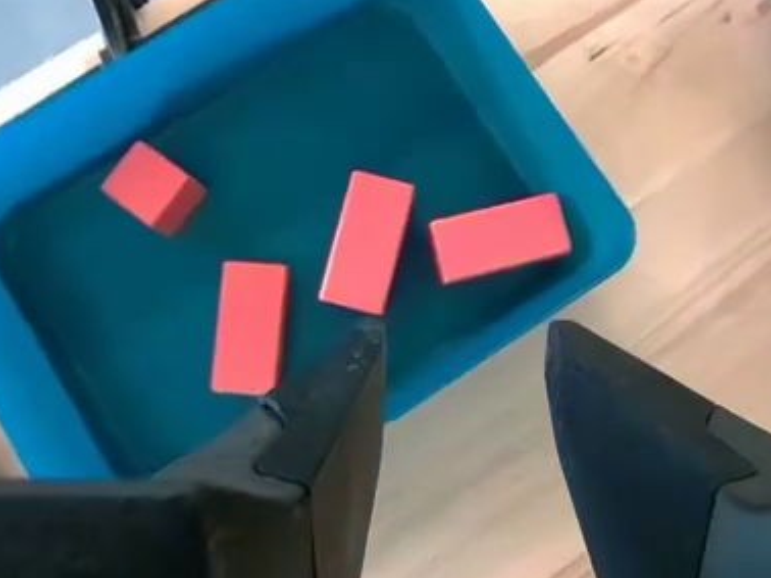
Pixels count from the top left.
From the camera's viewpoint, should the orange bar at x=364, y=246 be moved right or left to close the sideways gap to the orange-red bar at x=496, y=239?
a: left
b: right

b

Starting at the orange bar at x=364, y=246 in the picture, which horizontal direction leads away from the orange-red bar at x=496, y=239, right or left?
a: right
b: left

b

